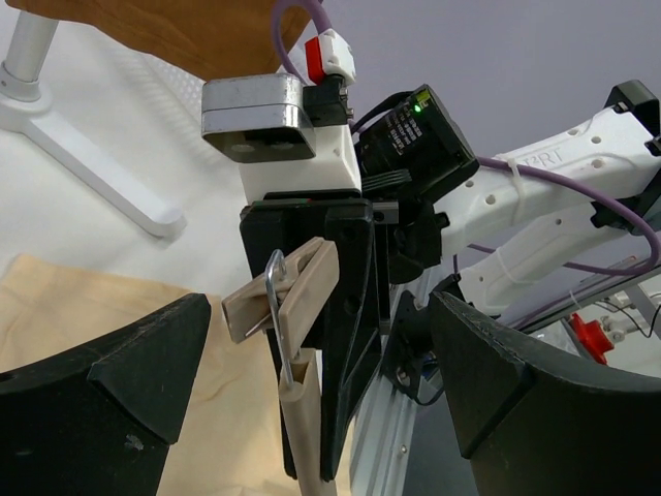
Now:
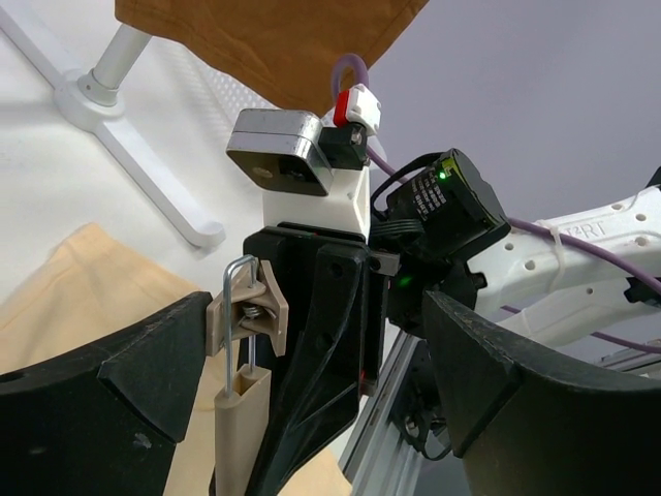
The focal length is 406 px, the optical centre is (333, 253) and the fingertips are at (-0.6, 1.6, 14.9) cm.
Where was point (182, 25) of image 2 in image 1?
[86, 2]
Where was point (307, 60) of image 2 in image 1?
[233, 27]
